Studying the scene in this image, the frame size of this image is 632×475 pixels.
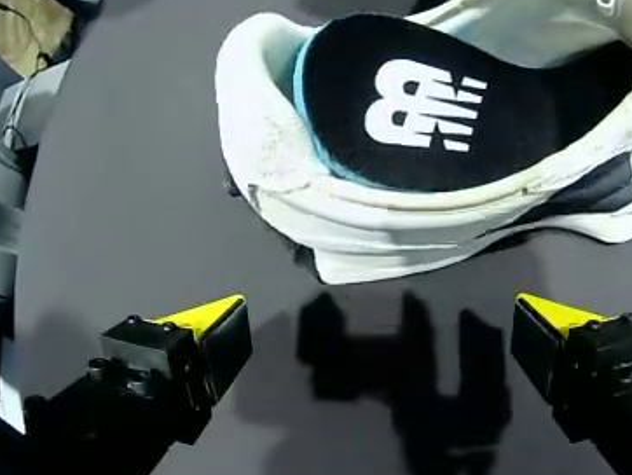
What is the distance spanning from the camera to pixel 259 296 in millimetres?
195

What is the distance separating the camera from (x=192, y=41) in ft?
0.826

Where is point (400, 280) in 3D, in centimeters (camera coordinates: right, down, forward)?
(4.1, 2.2, 18.0)

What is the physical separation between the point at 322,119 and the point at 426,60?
4.5 centimetres

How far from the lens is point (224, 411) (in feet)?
0.611

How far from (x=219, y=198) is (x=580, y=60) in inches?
8.09

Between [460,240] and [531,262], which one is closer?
[460,240]

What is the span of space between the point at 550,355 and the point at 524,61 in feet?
0.407

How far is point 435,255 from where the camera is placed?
0.161m

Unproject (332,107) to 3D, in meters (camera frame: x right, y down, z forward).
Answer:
(0.004, -0.034, 0.094)

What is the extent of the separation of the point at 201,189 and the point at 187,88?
82mm

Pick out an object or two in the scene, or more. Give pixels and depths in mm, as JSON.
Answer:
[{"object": "shoe", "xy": [461, 151], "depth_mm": 109}]

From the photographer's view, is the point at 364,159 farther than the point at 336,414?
No

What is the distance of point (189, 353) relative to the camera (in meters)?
0.081

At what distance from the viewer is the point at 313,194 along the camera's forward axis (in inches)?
3.97

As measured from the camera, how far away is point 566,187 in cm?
9.6

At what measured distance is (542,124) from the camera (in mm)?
117

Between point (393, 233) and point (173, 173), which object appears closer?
point (393, 233)
